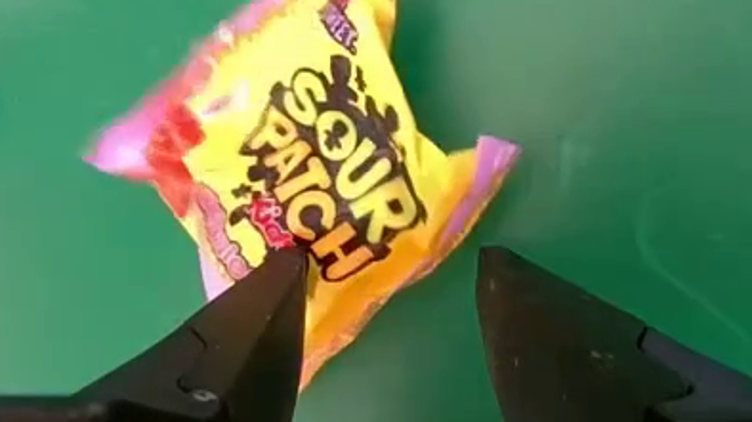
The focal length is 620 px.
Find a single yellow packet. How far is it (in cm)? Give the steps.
Location: (296, 180)
Endpoints: (220, 31), (433, 267)
Apparent span = √((433 − 220)² + (267 − 31)²) = 318 px
True span ≈ 5.8 cm
Distance from the camera = focal length × true span ÷ apparent span = 620 × 5.8 ÷ 318 = 11.3 cm
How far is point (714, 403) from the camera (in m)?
0.06
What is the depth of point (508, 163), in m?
0.11
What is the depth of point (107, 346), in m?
0.15
